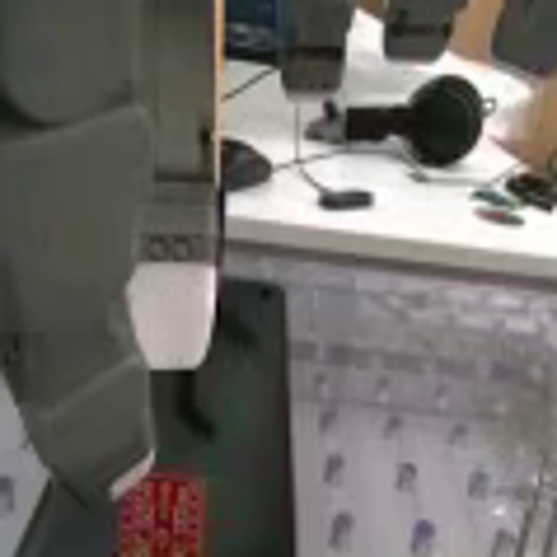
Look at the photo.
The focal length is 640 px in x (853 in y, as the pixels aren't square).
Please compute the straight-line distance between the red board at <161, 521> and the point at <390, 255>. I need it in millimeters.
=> Close to 527 millimeters.
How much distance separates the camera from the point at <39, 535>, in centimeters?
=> The depth is 15.6 centimeters.
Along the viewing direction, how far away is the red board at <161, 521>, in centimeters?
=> 14.4 centimeters or so.
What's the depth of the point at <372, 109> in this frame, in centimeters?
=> That's 98.7 centimeters.
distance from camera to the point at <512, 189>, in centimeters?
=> Looks like 85.4 centimeters.
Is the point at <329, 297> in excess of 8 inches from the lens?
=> Yep
